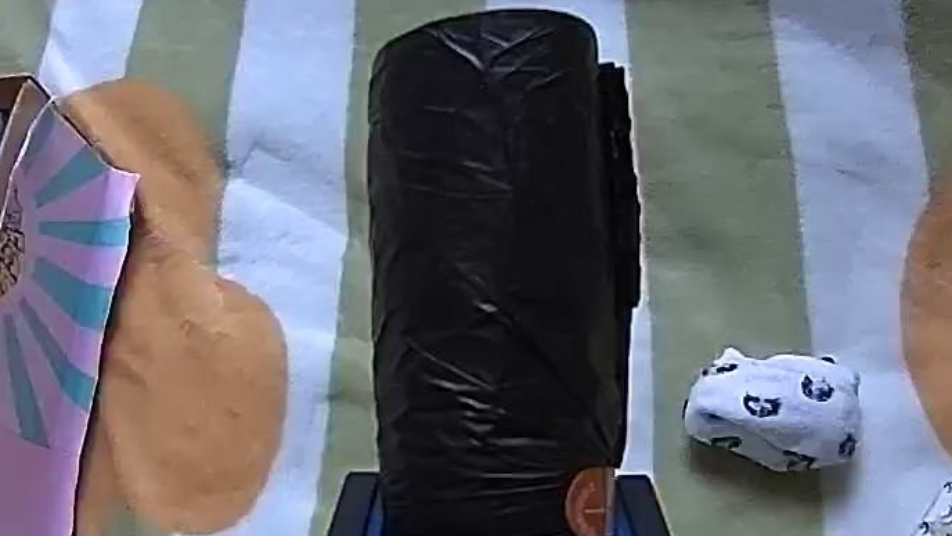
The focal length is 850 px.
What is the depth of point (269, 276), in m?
0.385
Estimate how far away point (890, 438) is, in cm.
31.5
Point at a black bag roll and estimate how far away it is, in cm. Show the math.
Pixel: (498, 450)
Edge pixels: (383, 516), (607, 509)
Size in the image = √((607 − 383)² + (516 − 509)²) = 224 px
Real size ≈ 3.0 cm
Depth = focal length × real size / size in the image = 850 × 3.0 / 224 = 11.4 cm
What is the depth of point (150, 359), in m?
0.373
